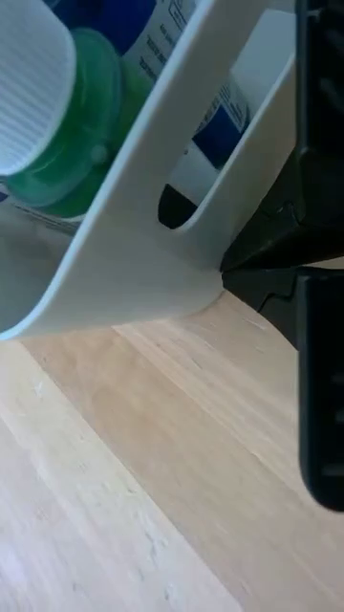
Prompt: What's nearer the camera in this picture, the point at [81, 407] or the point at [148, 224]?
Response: For the point at [81, 407] versus the point at [148, 224], closer to the camera is the point at [148, 224].

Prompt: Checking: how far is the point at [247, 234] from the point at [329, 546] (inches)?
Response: As the crow flies, the point at [247, 234] to the point at [329, 546] is 4.2 inches.

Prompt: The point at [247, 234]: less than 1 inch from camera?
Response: No

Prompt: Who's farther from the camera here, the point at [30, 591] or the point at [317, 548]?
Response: Measured from the camera, the farther of the point at [30, 591] and the point at [317, 548] is the point at [30, 591].

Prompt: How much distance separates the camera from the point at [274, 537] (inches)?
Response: The depth at the point at [274, 537] is 4.3 inches.

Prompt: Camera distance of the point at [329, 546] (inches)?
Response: From the viewpoint of this photo, the point at [329, 546] is 4.0 inches away.

